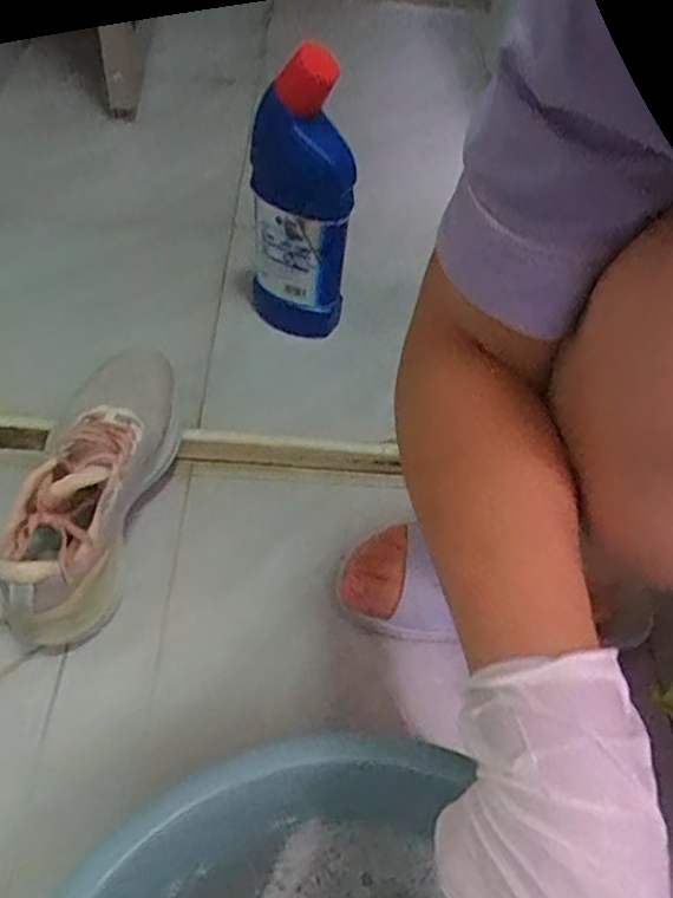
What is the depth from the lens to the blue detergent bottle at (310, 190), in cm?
71.2
